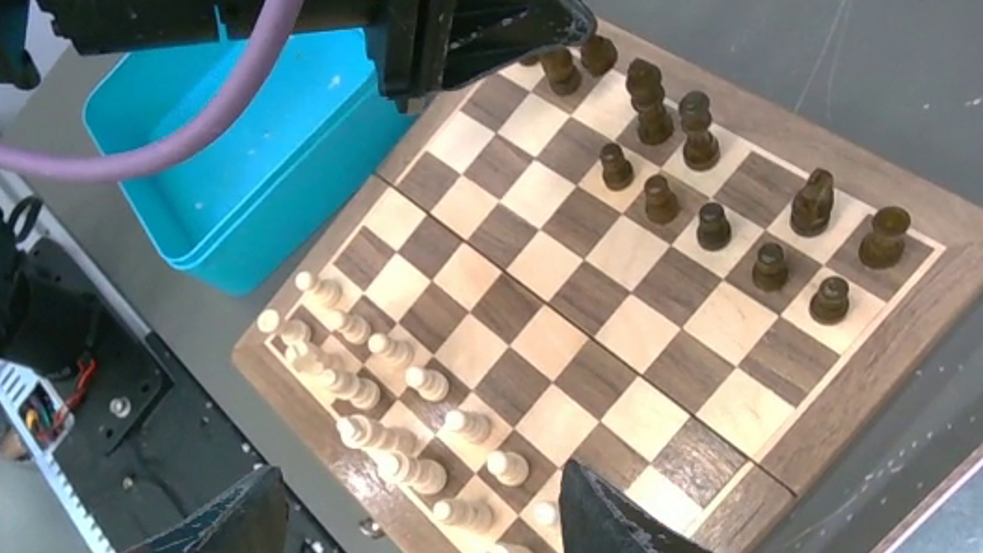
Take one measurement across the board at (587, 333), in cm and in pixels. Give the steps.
Physical span ~ 28.5 cm
Opposite edges: (402, 548), (781, 111)
Apparent span = sqrt((781 - 402)**2 + (548 - 111)**2) = 578 px
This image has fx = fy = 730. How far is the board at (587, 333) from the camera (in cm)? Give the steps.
Depth = focal length * physical span / apparent span = 730 * 28.5 / 578 = 36.0 cm
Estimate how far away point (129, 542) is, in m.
0.47
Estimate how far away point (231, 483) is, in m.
0.45
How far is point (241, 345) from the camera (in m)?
0.45
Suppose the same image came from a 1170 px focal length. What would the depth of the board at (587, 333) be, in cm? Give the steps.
Depth = focal length * physical span / apparent span = 1170 * 28.5 / 578 = 57.7 cm
